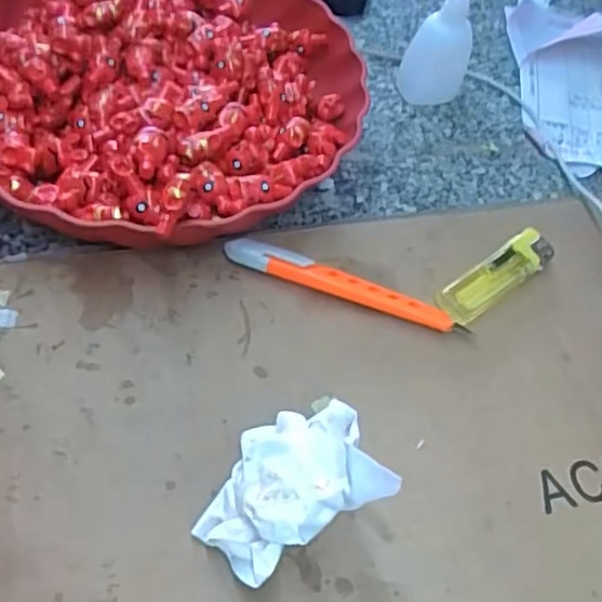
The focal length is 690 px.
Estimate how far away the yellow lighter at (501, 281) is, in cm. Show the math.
Opposite edges: (447, 313), (545, 239)
True size ≈ 6.7 cm
Size in pixels = sqrt((545 - 447)^2 + (313 - 239)^2) = 123 px
Depth = focal length * true size / size in pixels = 690 * 6.7 / 123 = 37.6 cm
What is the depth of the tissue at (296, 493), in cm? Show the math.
Opposite edges: (192, 536), (359, 422)
True size ≈ 7.8 cm
Size in pixels = sqrt((359 - 192)^2 + (536 - 422)^2) = 202 px
Depth = focal length * true size / size in pixels = 690 * 7.8 / 202 = 26.6 cm
